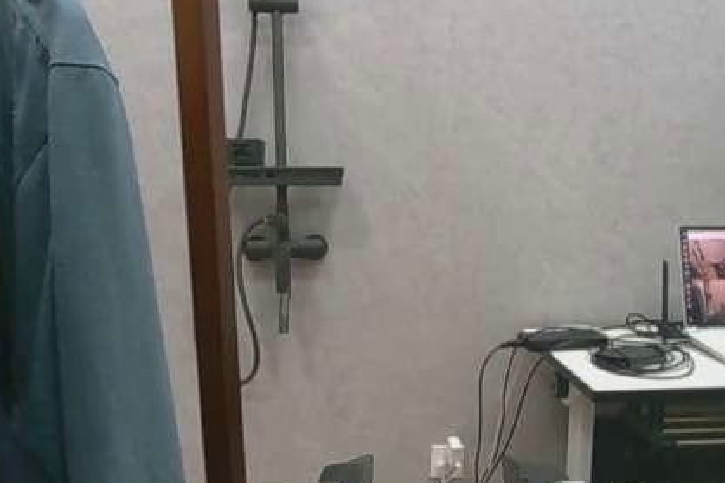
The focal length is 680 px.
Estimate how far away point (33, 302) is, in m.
0.350
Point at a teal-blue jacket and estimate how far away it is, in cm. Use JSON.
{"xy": [75, 348], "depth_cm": 32.9}
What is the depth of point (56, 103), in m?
0.320
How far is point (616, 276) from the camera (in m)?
1.691
